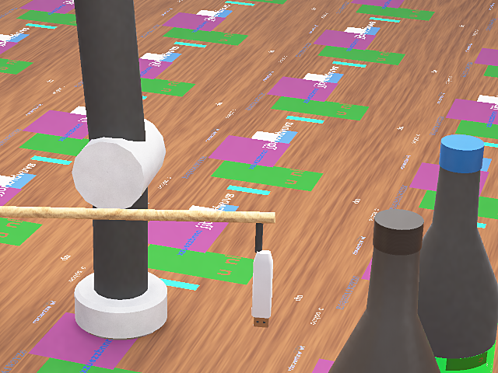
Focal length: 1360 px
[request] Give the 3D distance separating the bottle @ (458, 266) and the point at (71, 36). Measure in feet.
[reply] 4.3 ft
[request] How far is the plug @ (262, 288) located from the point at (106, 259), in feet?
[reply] 1.8 ft
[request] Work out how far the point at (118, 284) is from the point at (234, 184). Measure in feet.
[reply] 1.2 ft
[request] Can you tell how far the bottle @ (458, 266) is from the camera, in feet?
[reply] 3.1 ft
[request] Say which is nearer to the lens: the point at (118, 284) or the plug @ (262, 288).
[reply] the plug @ (262, 288)
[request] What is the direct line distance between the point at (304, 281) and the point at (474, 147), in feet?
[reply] 1.6 ft
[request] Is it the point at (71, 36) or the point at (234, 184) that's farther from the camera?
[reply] the point at (71, 36)
